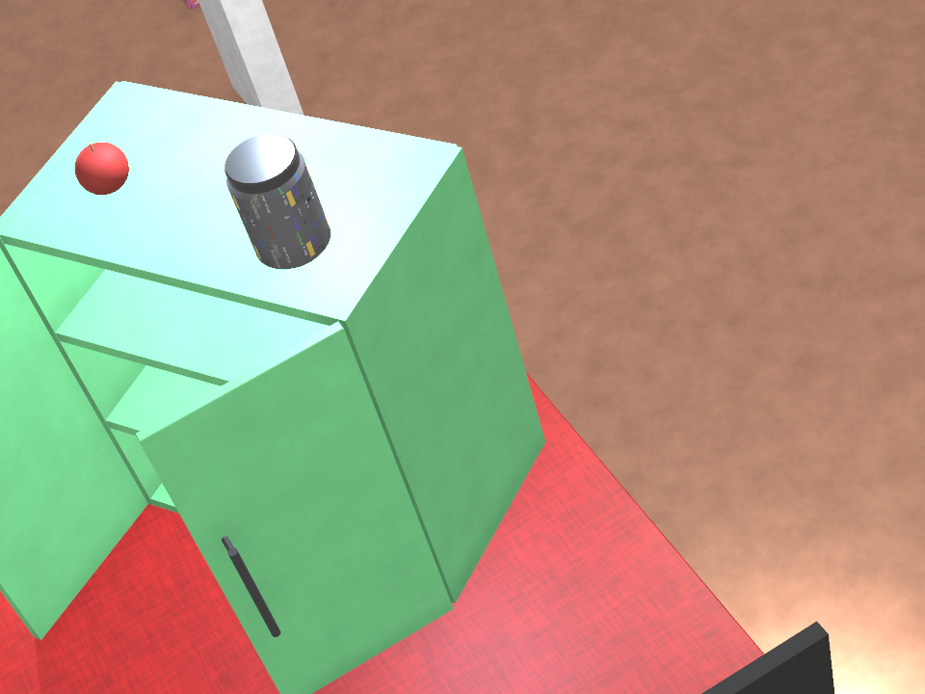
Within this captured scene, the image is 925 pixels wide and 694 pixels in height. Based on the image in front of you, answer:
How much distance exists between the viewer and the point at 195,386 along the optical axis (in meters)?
2.271

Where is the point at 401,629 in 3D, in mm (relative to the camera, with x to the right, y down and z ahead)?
(-75, 348, 2154)

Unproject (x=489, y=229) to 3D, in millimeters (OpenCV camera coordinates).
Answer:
(55, -235, 3513)

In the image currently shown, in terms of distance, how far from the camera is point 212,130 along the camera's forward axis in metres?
2.057

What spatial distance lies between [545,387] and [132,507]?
103.7 centimetres

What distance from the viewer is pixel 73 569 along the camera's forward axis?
90.67 inches

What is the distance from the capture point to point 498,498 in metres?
2.236

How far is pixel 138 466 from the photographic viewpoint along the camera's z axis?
2.349 metres

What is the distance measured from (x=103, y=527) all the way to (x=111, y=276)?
363 millimetres

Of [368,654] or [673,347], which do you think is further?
[673,347]

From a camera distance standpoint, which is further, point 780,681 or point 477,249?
point 477,249

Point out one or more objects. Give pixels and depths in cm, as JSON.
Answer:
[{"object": "jar", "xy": [277, 201], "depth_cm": 179.3}]

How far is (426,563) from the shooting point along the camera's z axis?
2099 mm

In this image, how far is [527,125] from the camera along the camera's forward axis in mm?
3698

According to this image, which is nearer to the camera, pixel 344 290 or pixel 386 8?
pixel 344 290

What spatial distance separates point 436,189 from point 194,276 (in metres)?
0.280

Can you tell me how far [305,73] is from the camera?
397.8cm

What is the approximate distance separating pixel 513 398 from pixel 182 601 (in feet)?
1.676
